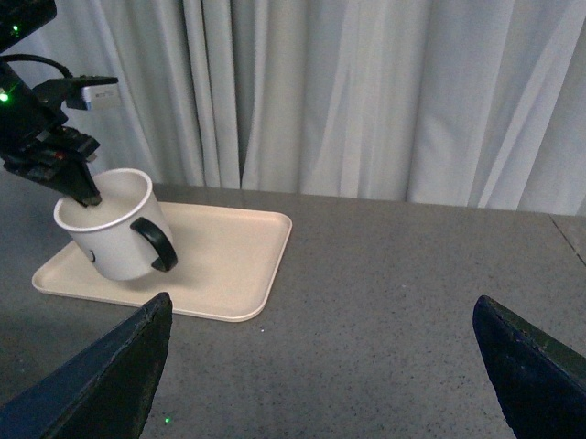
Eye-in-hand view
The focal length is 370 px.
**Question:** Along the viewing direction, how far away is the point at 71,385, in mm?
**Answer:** 65 mm

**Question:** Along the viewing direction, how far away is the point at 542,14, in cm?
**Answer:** 42.7 cm

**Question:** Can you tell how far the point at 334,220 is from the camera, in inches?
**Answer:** 23.4 in

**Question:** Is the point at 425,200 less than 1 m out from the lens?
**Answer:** Yes

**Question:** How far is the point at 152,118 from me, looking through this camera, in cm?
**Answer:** 66.1 cm

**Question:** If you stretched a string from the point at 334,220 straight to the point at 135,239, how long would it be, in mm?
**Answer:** 318 mm

